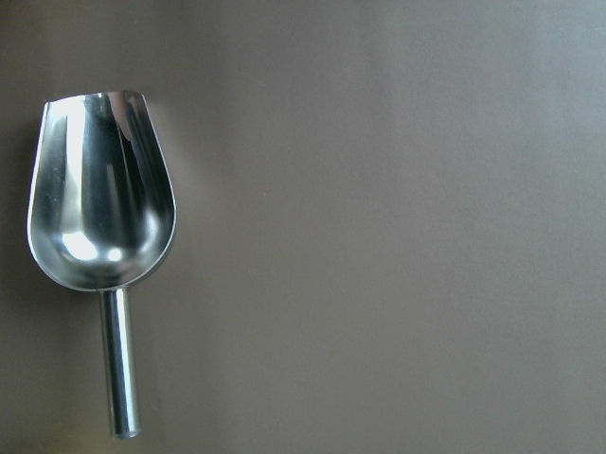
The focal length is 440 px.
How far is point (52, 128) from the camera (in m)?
0.302
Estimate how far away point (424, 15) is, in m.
0.342
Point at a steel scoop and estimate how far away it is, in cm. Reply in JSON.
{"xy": [98, 209], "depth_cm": 31.0}
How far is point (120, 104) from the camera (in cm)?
31.3
